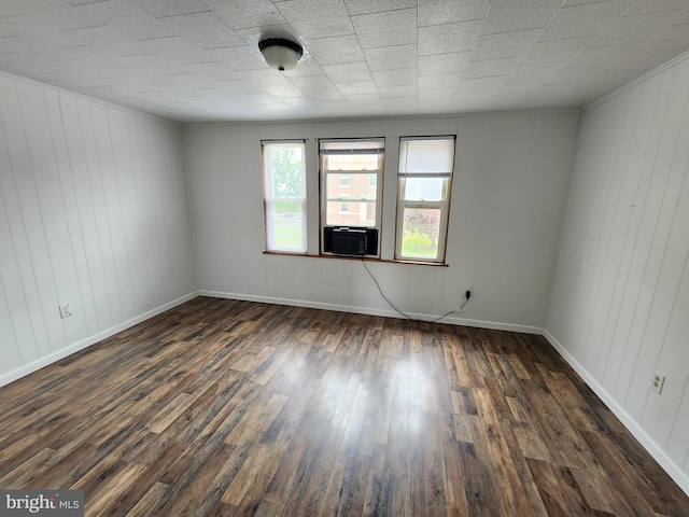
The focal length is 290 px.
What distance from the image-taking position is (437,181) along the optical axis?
3295 millimetres

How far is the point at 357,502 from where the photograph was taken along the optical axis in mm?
1438

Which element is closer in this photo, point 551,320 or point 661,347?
point 661,347

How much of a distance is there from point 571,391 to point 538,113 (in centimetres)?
260

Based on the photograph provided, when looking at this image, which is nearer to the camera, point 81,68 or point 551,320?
point 81,68

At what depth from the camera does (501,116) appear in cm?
299

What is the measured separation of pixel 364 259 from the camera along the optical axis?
365 cm

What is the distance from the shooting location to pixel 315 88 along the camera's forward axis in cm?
239

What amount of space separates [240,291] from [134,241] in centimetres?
144

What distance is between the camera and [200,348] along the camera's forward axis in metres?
2.88

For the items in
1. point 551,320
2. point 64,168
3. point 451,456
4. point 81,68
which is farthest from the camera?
point 551,320

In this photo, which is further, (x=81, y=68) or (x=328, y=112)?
(x=328, y=112)

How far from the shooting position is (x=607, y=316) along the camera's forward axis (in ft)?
7.38

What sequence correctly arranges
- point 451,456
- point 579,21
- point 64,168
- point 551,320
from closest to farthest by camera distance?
1. point 579,21
2. point 451,456
3. point 64,168
4. point 551,320

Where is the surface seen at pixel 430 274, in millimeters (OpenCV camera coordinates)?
(1031, 188, 3471)

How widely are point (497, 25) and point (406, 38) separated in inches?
17.9

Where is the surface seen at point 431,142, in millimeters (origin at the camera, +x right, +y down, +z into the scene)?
(974, -1300, 3236)

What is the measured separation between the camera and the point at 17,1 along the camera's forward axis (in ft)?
4.28

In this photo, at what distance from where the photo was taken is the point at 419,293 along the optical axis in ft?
11.7

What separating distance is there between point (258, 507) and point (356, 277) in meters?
2.59

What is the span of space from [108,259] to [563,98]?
4.68 meters

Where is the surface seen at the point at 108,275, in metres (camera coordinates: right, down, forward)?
(-2.51, 0.18, 3.06)

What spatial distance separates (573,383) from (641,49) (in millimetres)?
2381
